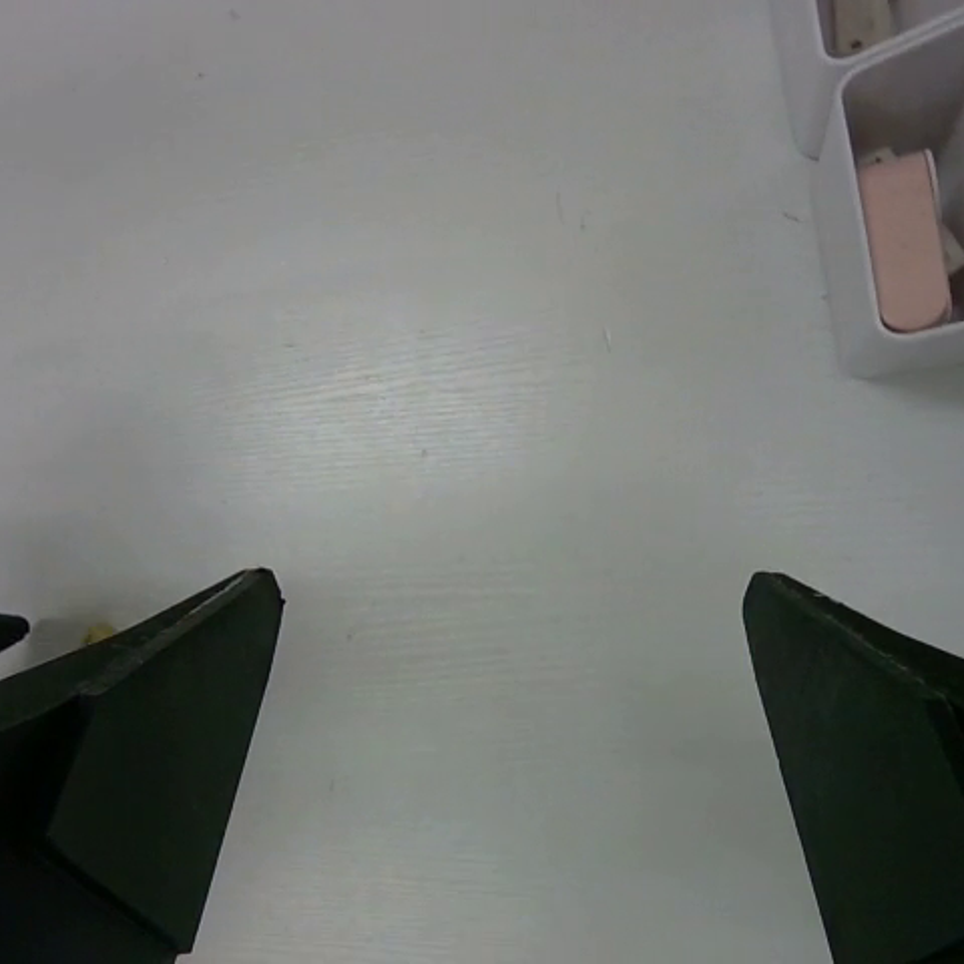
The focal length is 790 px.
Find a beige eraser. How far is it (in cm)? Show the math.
Pixel: (900, 205)
Edge pixels: (894, 160), (917, 329)
Apparent size = sqrt((917 - 894)**2 + (329 - 160)**2) = 171 px
True size ~ 5.8 cm
Depth = focal length * true size / apparent size = 790 * 5.8 / 171 = 26.8 cm
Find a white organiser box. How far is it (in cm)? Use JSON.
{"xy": [958, 91], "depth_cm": 26.8}
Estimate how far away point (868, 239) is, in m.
0.26
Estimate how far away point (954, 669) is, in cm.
9.3
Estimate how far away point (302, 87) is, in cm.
39.2
